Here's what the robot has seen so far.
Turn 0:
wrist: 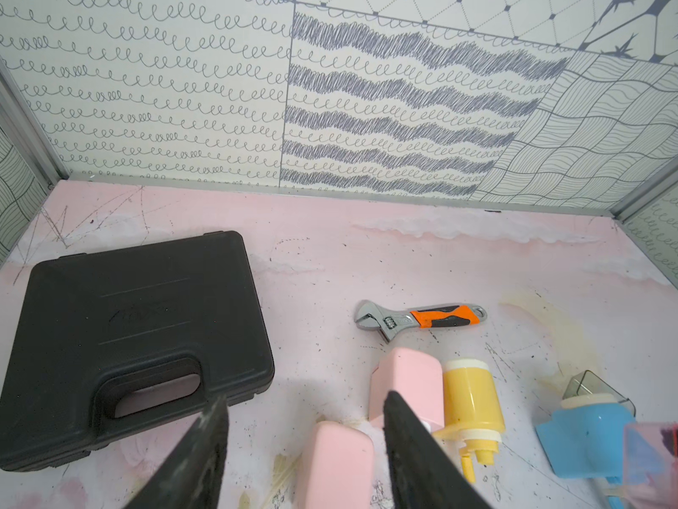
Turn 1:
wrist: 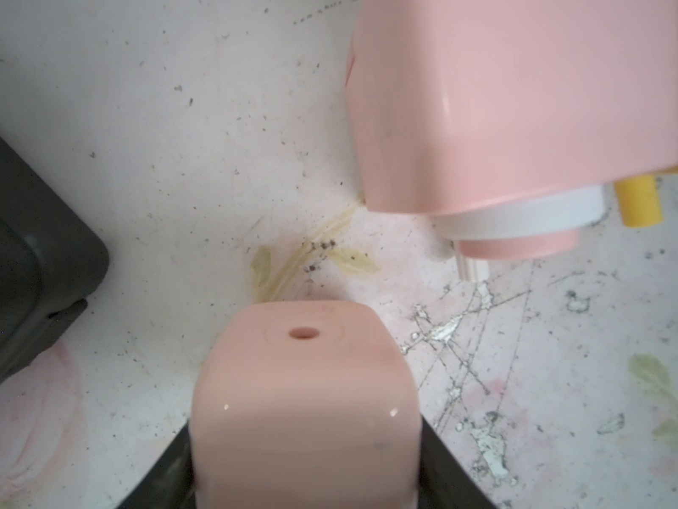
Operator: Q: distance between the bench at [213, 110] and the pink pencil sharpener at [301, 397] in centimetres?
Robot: about 11.8 centimetres
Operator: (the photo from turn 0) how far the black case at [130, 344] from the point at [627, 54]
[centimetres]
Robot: about 75.7 centimetres
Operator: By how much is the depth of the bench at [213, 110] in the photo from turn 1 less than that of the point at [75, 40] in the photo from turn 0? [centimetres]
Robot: 20.2 centimetres
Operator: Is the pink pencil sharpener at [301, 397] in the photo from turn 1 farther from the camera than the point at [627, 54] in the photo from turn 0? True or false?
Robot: false
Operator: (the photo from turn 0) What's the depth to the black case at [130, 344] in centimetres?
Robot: about 25.7 centimetres
